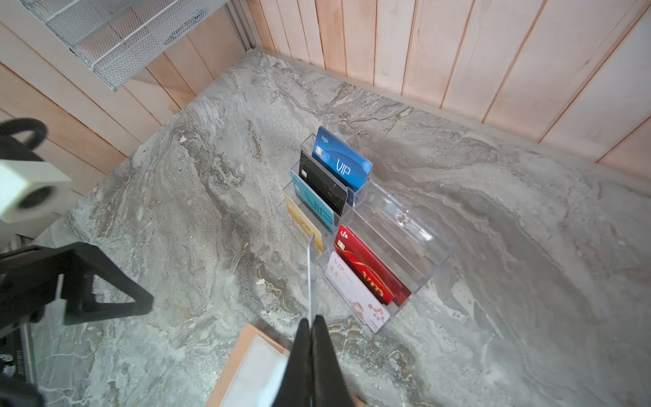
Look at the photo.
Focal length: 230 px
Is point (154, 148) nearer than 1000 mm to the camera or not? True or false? true
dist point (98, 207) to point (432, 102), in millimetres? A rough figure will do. roughly 714 mm
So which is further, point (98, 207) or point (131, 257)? Point (98, 207).
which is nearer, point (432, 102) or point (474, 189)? It's point (474, 189).
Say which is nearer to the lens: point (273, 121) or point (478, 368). Closer: point (478, 368)
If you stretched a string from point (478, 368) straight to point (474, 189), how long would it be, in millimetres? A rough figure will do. Around 198 mm, point to point.
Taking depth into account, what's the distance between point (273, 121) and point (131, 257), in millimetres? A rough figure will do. About 355 mm, straight-line.
